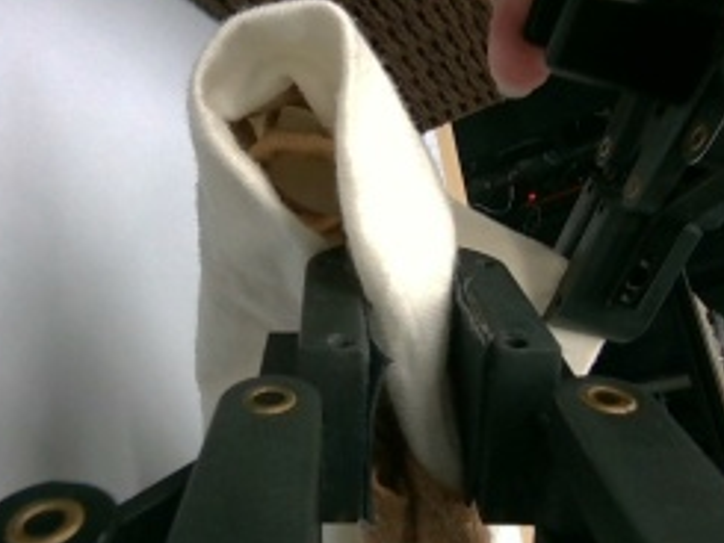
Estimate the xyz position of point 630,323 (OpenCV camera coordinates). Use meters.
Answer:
(0.069, 0.013, 0.167)

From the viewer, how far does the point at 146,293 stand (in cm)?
24.0

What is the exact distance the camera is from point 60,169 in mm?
225

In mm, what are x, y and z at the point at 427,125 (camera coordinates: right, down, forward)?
(45, -103, 452)

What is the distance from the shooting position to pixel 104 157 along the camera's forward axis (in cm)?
24.4

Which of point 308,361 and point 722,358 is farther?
point 722,358

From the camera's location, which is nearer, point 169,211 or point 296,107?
point 296,107

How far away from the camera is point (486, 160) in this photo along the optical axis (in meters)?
2.03

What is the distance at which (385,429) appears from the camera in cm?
9.4

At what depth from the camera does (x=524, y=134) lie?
6.422 feet

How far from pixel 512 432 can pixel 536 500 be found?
1.0 centimetres

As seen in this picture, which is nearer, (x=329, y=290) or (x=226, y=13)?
(x=329, y=290)

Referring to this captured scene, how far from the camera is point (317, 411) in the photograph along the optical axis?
70 mm

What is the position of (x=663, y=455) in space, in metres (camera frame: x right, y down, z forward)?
(0.030, 0.018, 0.064)

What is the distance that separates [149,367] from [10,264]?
0.06 m

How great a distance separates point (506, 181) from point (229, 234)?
205.3 cm

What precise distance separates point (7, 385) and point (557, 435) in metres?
0.17

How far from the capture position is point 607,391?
0.07m

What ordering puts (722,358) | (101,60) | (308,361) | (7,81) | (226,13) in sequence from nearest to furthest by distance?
(308,361)
(7,81)
(101,60)
(226,13)
(722,358)

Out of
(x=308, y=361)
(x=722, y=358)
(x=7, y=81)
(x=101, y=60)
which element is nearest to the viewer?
(x=308, y=361)

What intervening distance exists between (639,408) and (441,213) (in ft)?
0.16

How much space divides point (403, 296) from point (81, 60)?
0.21m

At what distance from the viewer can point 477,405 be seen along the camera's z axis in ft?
0.27
